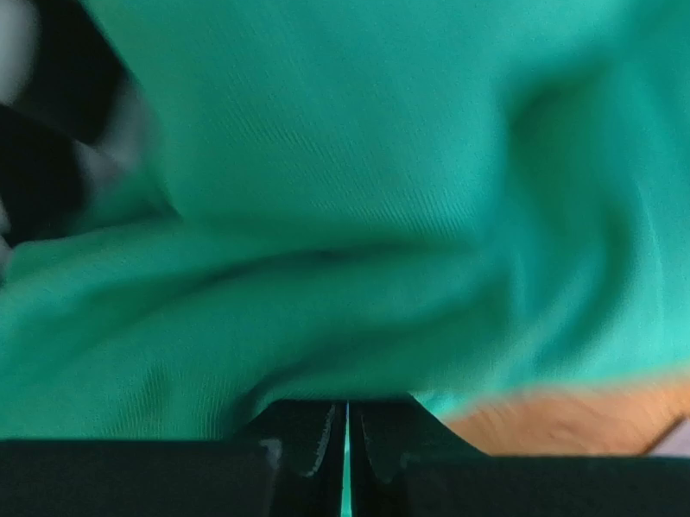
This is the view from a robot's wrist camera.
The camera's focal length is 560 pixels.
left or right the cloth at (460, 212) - right
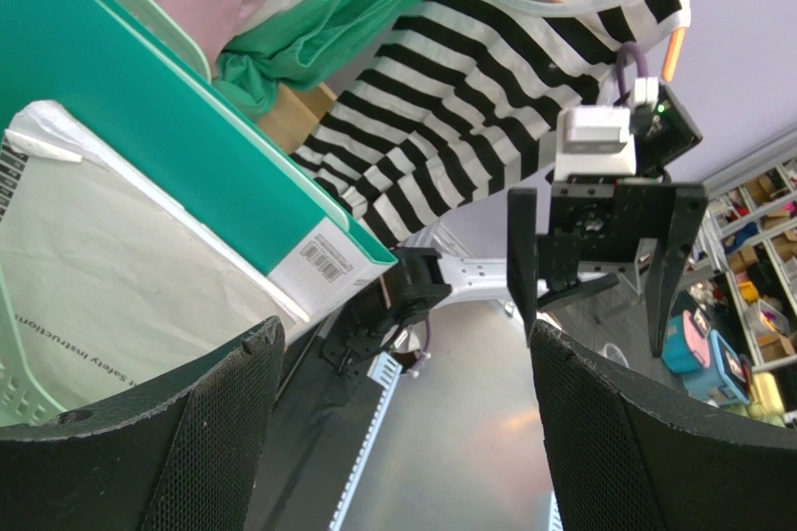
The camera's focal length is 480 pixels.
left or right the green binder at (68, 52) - left
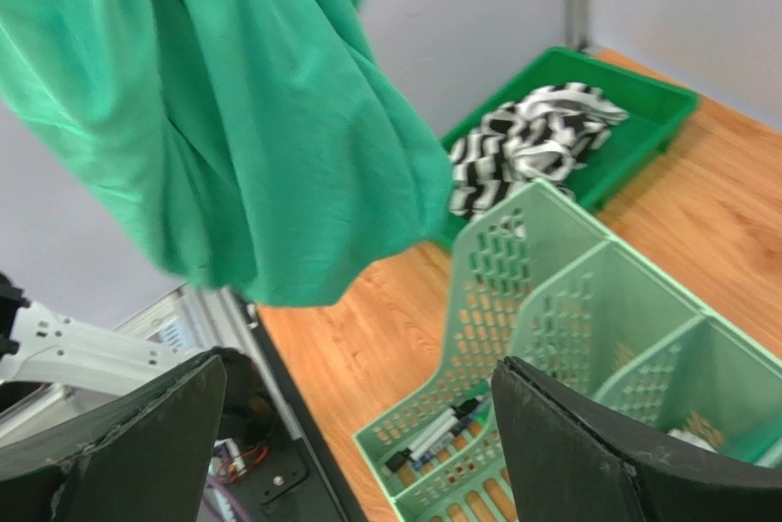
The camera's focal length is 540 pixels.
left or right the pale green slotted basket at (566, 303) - right
